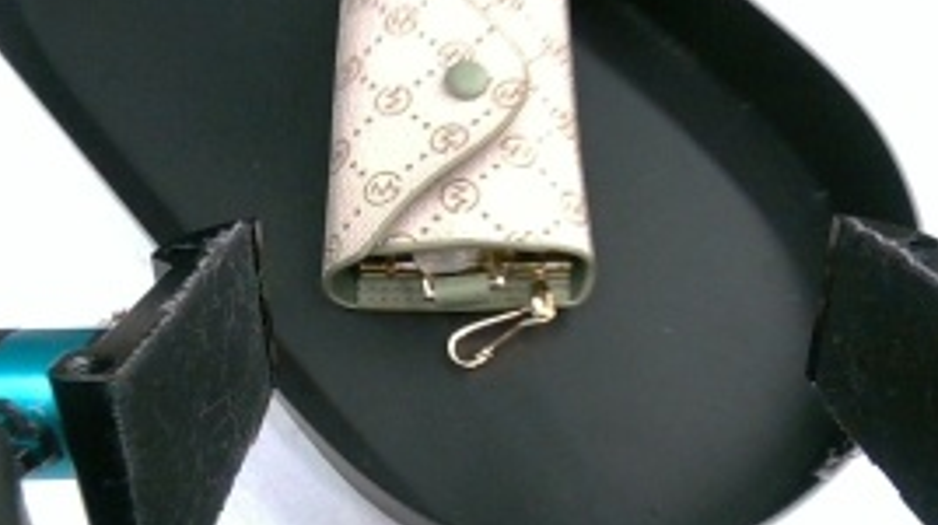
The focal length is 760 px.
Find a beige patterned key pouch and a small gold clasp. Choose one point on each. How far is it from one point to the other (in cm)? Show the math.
Beige patterned key pouch: pixel (460, 229), depth ~ 16.5 cm
Small gold clasp: pixel (537, 313), depth ~ 18.4 cm
Gap across the image ~ 2.6 cm
Depth gap = 18.4 - 16.5 = 1.9 cm
Straight-line distance = sqrt(gap across the image**2 + depth gap**2) = sqrt(2.6**2 + 1.9**2) = 3.2 cm
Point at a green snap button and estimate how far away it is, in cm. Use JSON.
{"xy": [463, 78], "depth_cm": 17.3}
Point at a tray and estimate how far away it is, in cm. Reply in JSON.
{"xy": [600, 456], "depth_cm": 17.2}
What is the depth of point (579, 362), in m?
0.183
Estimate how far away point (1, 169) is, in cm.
19.6
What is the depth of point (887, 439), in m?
0.097
